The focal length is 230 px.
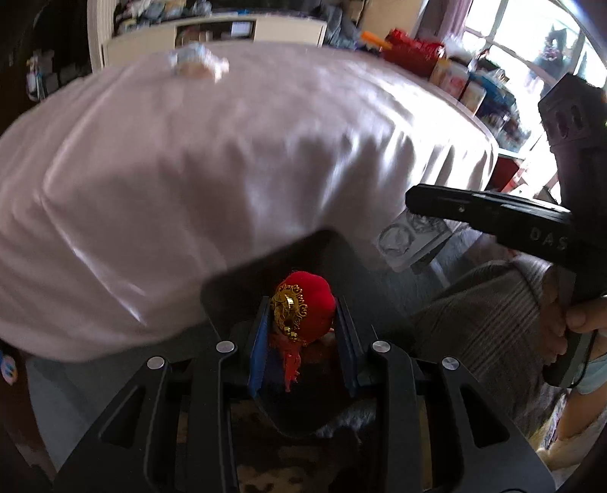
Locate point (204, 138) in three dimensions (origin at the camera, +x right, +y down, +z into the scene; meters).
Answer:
(-0.062, -0.067, 0.126)

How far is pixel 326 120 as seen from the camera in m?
0.16

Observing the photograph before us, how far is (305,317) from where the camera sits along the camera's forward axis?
100 mm

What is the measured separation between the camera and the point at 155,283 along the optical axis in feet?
0.65

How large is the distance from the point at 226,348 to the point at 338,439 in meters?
0.36

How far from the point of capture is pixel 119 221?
130 mm

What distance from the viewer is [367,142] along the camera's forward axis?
17.6cm

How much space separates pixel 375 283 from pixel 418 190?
16.5 centimetres

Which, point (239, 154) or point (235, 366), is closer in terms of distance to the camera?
point (235, 366)

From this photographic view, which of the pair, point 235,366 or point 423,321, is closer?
point 235,366

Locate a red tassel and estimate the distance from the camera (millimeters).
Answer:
[302, 307], 101 millimeters

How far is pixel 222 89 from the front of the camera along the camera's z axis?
17.4cm

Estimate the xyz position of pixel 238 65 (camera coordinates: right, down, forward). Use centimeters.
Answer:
(-8.9, -24.0, 23.6)

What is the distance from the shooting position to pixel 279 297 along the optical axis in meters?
0.11

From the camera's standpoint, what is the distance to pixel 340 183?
0.691 ft

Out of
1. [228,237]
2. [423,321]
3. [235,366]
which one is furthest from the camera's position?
[423,321]

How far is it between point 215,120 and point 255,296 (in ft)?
0.56

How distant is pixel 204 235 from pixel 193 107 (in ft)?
0.36
